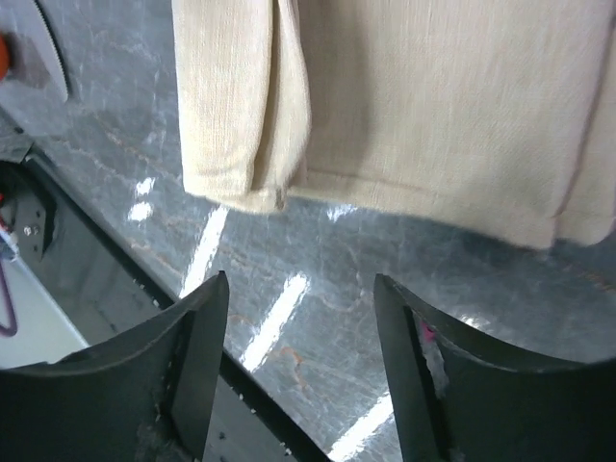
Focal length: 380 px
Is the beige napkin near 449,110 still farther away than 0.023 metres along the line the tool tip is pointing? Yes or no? Yes.
